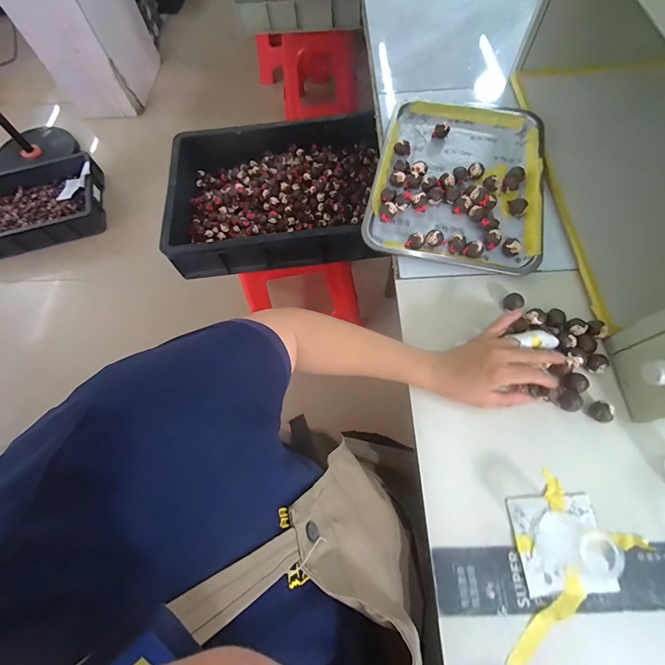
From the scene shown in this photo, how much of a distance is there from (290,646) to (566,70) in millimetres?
905

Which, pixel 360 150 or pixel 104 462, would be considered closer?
pixel 104 462

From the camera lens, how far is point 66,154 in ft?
5.338

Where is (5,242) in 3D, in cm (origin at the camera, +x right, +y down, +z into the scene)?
(-143.7, -39.6, 148.8)

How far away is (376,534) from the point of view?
1.078 feet

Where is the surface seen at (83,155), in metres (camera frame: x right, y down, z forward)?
(-1.182, -0.837, 1.607)

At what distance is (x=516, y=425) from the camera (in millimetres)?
426

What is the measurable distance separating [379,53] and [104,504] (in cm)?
91.0

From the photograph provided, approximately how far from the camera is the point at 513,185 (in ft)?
1.778

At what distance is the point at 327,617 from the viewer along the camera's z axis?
0.760 ft

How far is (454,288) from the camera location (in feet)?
1.597

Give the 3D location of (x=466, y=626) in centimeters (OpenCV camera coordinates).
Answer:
(13.6, 29.8, 34.4)

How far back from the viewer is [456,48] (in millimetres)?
735

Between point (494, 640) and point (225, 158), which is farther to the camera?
point (225, 158)

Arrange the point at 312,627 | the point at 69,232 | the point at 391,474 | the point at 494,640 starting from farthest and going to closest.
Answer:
the point at 69,232
the point at 391,474
the point at 494,640
the point at 312,627

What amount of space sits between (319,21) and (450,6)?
805mm

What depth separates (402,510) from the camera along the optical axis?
46.5 centimetres

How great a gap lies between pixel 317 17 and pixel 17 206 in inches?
63.10

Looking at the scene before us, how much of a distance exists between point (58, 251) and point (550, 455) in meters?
2.017

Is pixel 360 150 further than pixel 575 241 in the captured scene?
Yes

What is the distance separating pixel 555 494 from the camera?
1.257 ft

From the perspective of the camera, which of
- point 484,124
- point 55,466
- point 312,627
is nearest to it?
point 55,466

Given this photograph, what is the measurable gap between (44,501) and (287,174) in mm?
886
